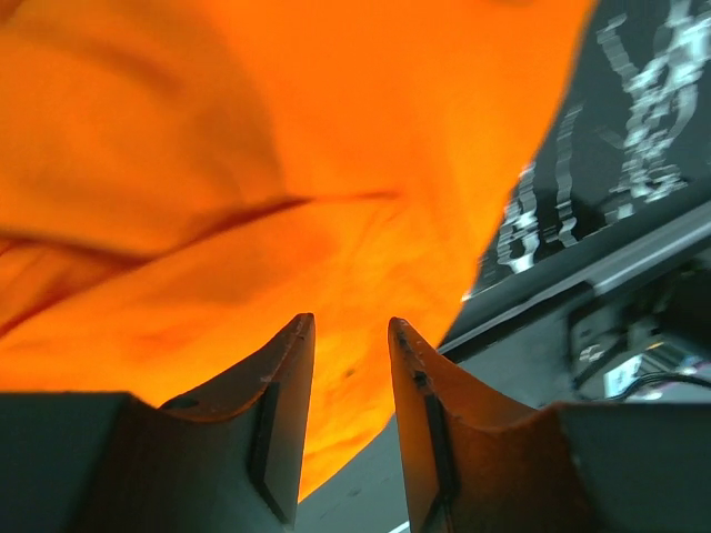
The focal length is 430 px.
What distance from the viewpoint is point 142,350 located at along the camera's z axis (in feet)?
0.556

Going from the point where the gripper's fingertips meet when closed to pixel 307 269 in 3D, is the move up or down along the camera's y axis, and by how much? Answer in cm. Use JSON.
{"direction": "up", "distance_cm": 2.0}

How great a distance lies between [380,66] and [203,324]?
0.125 metres

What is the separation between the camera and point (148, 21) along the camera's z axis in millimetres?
120

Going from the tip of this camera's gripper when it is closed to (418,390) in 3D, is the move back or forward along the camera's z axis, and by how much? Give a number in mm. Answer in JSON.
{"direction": "back", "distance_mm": 58}

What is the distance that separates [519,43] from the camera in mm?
186

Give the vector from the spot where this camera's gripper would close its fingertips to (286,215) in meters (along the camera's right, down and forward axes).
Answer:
(-0.025, -0.040, 0.017)

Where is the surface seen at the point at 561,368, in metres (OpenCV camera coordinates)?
(0.155, 0.074, 0.327)

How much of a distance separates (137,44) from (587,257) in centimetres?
29.2

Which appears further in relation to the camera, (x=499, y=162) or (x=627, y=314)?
(x=627, y=314)

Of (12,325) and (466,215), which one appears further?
(466,215)

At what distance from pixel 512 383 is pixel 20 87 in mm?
311

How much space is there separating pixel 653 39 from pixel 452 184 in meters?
0.150

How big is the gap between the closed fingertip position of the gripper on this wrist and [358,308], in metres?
0.071

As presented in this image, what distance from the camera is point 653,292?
31.9 cm

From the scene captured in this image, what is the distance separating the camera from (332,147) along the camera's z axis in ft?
0.570

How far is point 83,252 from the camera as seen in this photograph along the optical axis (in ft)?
0.475

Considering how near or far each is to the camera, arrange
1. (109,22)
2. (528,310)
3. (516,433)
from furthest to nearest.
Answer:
(528,310) > (109,22) > (516,433)

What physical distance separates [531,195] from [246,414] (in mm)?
230

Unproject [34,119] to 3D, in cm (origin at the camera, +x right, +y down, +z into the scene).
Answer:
(-8.9, -4.2, 11.8)

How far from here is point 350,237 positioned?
0.194 metres

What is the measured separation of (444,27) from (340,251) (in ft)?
0.332

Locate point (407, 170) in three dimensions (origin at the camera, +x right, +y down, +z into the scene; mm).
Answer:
(23, -46, 199)

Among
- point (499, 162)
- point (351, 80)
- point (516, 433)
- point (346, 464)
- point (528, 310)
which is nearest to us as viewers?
point (516, 433)

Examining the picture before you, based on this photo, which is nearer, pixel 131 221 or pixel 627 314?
pixel 131 221

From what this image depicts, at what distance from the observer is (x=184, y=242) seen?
0.155 meters

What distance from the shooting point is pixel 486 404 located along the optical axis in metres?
0.075
